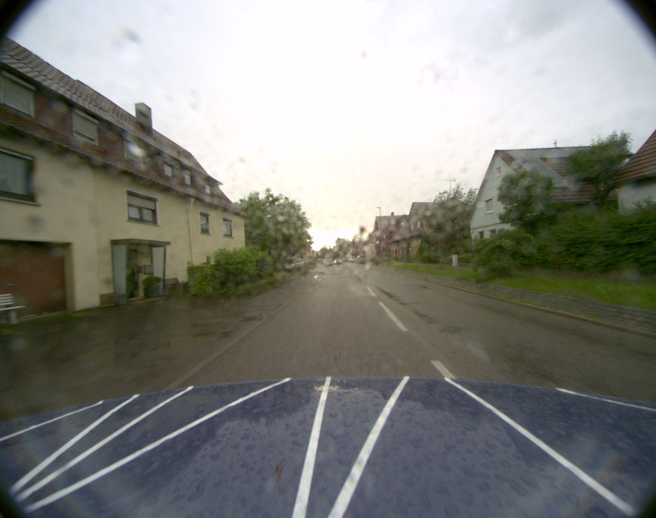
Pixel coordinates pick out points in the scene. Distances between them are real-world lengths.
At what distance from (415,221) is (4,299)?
35489 millimetres

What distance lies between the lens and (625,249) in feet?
26.4

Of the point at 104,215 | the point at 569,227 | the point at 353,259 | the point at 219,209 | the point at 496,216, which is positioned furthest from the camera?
the point at 353,259

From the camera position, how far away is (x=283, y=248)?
80.3 feet

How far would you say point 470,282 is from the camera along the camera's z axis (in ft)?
32.7

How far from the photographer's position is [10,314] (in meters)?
5.84

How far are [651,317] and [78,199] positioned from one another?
1502 centimetres

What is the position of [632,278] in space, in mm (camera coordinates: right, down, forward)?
(10270, 559, 7811)

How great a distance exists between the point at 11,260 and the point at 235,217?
11.3 m

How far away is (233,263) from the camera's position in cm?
1029

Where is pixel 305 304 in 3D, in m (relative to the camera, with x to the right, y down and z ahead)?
(-0.89, 1.62, 8.78)

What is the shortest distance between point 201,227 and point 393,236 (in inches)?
1723

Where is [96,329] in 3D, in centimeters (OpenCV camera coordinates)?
(-605, 176, 598)

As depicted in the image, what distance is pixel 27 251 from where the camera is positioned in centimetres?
658

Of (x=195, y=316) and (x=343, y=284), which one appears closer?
(x=195, y=316)

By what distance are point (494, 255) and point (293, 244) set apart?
16917 millimetres

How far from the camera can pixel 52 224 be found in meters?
6.91

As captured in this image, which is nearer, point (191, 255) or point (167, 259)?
point (167, 259)

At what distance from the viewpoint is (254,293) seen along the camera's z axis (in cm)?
1029

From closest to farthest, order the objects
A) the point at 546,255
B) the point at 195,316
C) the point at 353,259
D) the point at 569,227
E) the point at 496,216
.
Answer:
the point at 195,316
the point at 569,227
the point at 546,255
the point at 496,216
the point at 353,259

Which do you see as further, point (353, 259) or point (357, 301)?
point (353, 259)

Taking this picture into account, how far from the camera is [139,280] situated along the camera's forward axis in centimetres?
958

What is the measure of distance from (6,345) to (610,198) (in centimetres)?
2593
